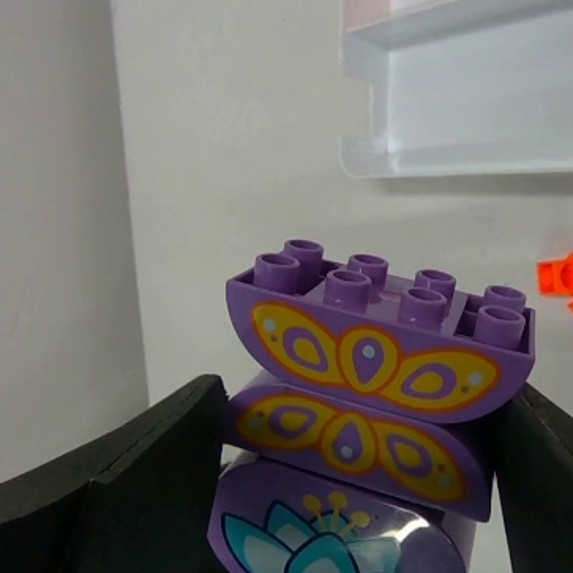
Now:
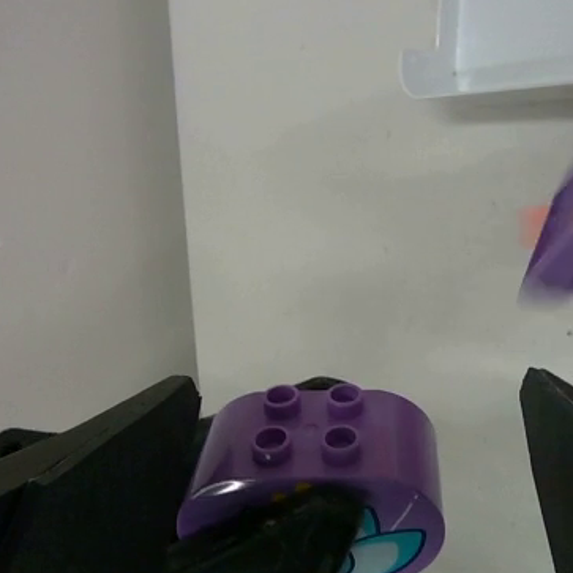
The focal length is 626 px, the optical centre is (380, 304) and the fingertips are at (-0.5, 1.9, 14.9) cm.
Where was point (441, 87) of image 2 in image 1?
[375, 168]
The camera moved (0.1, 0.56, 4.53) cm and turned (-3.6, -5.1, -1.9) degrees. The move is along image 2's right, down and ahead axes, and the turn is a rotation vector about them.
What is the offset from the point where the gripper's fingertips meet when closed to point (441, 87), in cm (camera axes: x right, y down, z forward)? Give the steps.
In image 1: (375, 168)
Lens distortion: small
Corrected for the turn = (375, 168) rotated by (3.6, 5.1, 1.9) degrees = (436, 126)
Shift in y = 126 - 87 = 39 px
Pixels from centre = 126 - 304 = -178 px
Depth = (focal length * move down - pixels from centre * move ahead) / shift = (626 * 0.56 - (-178) * 4.53) / 39 = (350.56 - (-806.34)) / 39 = 1156.9 / 39 = 29.7 cm
Right of the camera = (x - centre x) * depth / focal length = (441 - 380) * 29.7 / 626 = 2.9 cm
Down from the camera = (y - centre y) * depth / focal length = (87 - 304) * 29.7 / 626 = -10.3 cm
Offset = (right, down, depth) - fingertips = (2.9, -10.3, 29.7) - (-0.5, 1.9, 14.9) = (3.4, -12.2, 14.8) cm
Between the fingers? no
